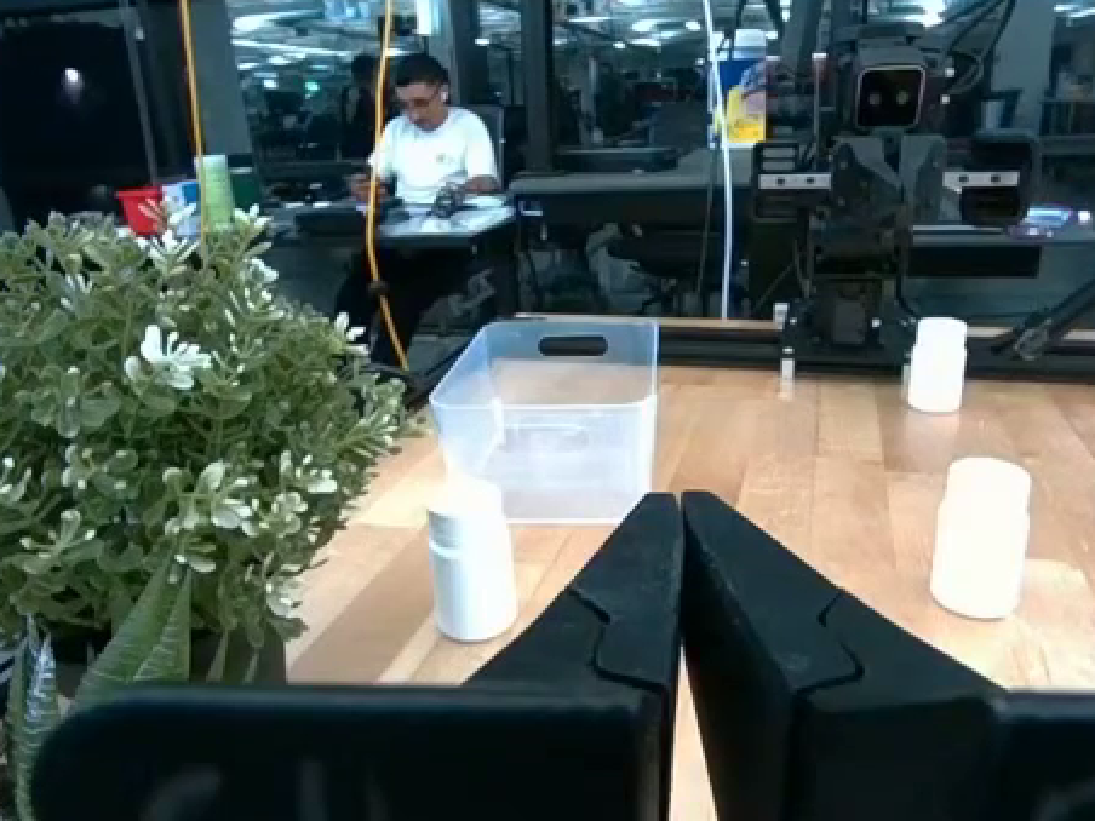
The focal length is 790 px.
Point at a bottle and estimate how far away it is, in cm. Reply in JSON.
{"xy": [936, 369], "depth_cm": 62.0}
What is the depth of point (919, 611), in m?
0.39
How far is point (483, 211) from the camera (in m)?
2.40
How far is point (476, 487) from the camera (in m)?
0.39
